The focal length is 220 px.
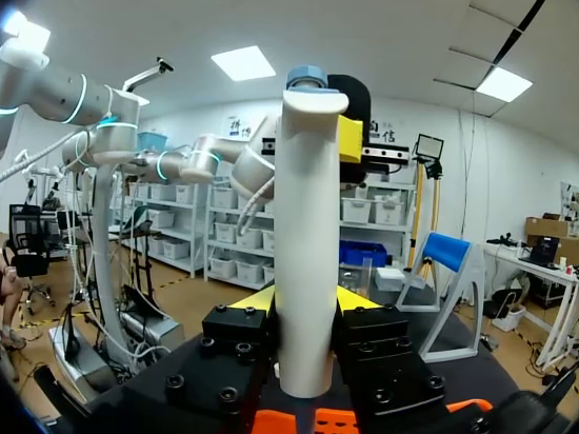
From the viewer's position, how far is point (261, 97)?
2.980m

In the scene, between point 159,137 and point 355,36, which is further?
point 159,137

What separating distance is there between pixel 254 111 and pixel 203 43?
4.722 feet

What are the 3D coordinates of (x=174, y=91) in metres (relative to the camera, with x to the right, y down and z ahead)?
(-1.839, -1.909, 2.711)

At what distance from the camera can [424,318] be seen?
53.7 cm

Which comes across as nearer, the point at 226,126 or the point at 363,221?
the point at 363,221

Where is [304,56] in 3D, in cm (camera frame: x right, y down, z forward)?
(12.9, -169.1, 190.0)

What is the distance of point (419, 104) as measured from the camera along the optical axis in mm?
2326

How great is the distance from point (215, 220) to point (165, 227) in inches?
33.84

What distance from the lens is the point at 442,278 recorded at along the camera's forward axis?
7.446 feet

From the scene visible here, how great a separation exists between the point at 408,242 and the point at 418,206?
2.360 ft

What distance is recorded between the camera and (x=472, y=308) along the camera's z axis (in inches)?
74.05

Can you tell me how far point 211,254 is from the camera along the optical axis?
9.249 ft

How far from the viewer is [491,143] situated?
200.9 cm

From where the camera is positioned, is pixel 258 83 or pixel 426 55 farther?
pixel 258 83

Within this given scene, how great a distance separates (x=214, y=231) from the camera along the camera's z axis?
2.967 m

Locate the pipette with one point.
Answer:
(307, 235)

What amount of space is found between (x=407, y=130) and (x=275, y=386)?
2.948 m
